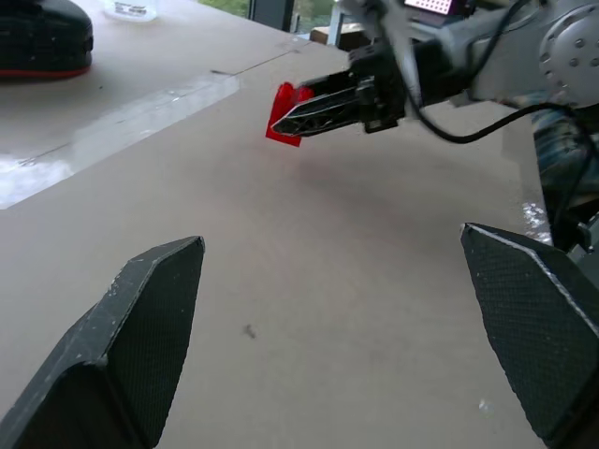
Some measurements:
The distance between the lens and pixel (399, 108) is 11.1 inches.
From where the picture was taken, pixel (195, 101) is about 15.5 inches away.
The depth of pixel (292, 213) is 11.0 inches.
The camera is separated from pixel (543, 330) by 2.7 inches.
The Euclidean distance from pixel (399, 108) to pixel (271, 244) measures 5.7 inches.
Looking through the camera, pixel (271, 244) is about 9.9 inches away.
